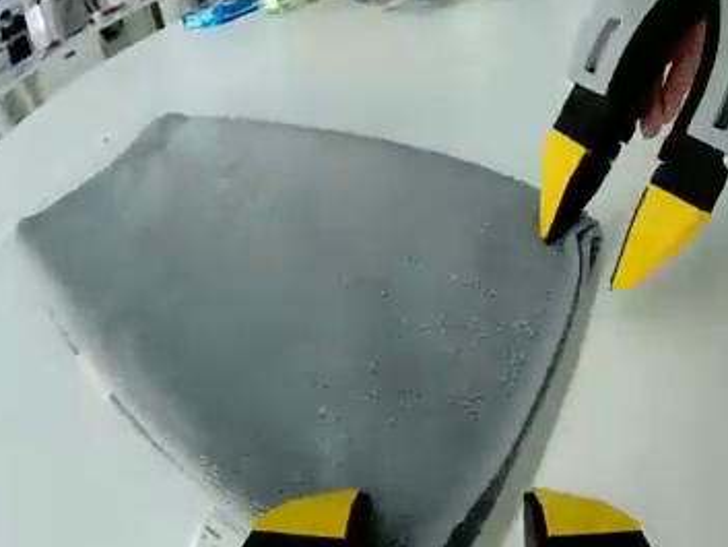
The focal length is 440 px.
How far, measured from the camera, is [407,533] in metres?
0.112

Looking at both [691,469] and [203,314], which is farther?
[203,314]

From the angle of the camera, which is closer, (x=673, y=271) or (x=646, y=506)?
(x=646, y=506)

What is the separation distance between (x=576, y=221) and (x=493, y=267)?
4.8 cm

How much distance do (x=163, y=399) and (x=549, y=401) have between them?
0.146 m

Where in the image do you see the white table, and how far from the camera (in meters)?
(687, 393), 0.127 meters

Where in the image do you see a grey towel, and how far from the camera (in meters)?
(306, 310), 0.174 meters

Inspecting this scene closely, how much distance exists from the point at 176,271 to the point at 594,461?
198 millimetres

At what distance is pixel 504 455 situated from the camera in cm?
12.4

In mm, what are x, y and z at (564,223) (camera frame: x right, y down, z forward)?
(86, -22, 175)

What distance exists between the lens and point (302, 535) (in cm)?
8.0

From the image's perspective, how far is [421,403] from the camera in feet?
0.458

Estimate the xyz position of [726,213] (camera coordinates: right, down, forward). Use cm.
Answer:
(20.3, -3.8, 18.4)

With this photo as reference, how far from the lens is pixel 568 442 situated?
0.128 m

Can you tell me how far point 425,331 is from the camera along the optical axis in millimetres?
159

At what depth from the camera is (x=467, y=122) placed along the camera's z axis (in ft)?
0.918

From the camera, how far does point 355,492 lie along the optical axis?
0.350ft

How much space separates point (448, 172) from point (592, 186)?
77mm
